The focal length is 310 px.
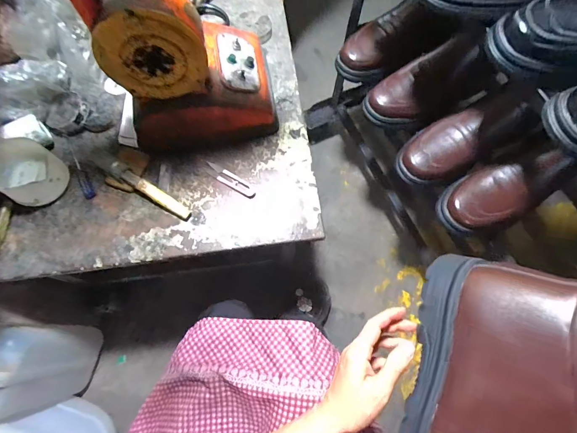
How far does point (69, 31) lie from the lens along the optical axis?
528 millimetres

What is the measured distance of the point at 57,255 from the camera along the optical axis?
1.597 feet

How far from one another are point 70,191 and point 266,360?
418 millimetres

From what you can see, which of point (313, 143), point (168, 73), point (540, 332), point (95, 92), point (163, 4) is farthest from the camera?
point (313, 143)

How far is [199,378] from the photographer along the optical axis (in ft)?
1.254

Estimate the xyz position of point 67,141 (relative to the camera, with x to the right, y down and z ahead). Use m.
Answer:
(-0.379, -0.128, 0.541)

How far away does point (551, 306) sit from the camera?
253mm

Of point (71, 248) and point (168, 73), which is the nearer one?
point (168, 73)

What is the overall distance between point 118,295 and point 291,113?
581 mm

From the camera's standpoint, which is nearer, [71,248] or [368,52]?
[71,248]

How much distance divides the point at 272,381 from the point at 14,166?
502 millimetres

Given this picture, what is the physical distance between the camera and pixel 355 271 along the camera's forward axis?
0.876 metres

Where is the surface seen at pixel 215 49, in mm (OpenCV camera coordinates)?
(-120, -272, 512)

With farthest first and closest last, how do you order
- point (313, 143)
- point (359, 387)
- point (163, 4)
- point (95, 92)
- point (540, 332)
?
point (313, 143)
point (95, 92)
point (163, 4)
point (359, 387)
point (540, 332)

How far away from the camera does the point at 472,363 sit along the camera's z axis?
0.952ft

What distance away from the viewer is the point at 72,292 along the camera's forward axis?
0.651 m

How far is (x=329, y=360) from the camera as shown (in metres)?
0.377

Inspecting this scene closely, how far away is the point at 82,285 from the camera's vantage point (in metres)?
0.663

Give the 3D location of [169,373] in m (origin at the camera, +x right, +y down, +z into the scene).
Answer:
(-0.152, 0.200, 0.402)

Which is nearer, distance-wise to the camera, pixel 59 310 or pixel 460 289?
pixel 460 289

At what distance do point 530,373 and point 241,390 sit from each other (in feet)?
0.944

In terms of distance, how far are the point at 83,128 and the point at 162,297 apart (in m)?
0.441

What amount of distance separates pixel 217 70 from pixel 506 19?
0.382 meters
